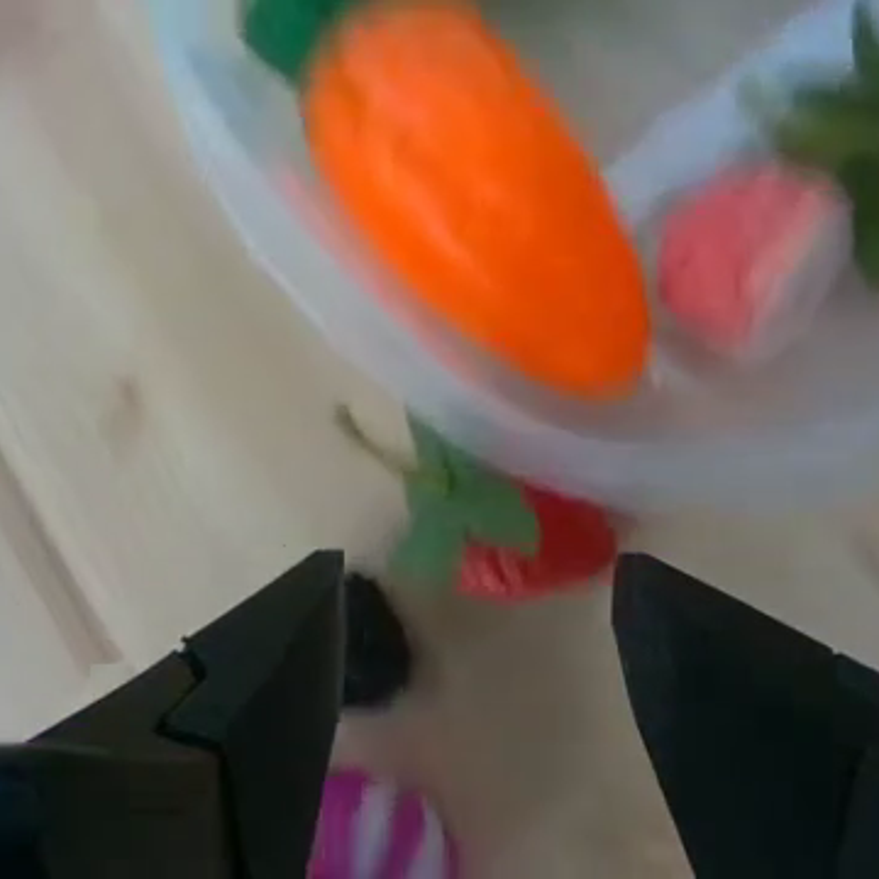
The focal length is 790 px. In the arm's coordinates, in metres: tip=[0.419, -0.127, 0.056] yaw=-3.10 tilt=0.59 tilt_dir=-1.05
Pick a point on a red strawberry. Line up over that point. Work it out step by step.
Red strawberry: pixel (526, 543)
Where the gripper would land: (505, 584)
Gap right in the image ~ 0.003 m
Gap up in the image ~ 0.006 m
Image right, in the arm's axes = (cos(yaw), sin(yaw)) = (cos(-3.10), sin(-3.10)) = (-0.999, -0.042)
Image up, in the arm's axes = (-sin(yaw), cos(yaw)) = (0.042, -0.999)
Move = gap right * image right + gap up * image up = 0.003 * (-0.999, -0.042) + 0.006 * (0.042, -0.999) = (-0.003, -0.006) m
Target = tip + move = (0.419, -0.127) + (-0.003, -0.006) = (0.416, -0.133) m
Distance to move = sqrt((-0.003)**2 + (-0.006)**2) = 0.007 m
Already lined up (within 0.02 m)? 0.007 < 0.02, so yes
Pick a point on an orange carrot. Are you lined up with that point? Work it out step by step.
Orange carrot: pixel (474, 198)
Where the gripper would land: (505, 584)
Gap right in the image ~ 0.000 m
Gap up in the image ~ 0.056 m
Image right, in the arm's axes = (cos(yaw), sin(yaw)) = (cos(-3.10), sin(-3.10)) = (-0.999, -0.042)
Image up, in the arm's axes = (-sin(yaw), cos(yaw)) = (0.042, -0.999)
Move = gap right * image right + gap up * image up = 0.000 * (-0.999, -0.042) + 0.056 * (0.042, -0.999) = (0.002, -0.056) m
Target = tip + move = (0.419, -0.127) + (0.002, -0.056) = (0.421, -0.183) m
Distance to move = sqrt(0.002**2 + (-0.056)**2) = 0.056 m
Lined up (within 0.02 m)? 0.056 >= 0.02, so no
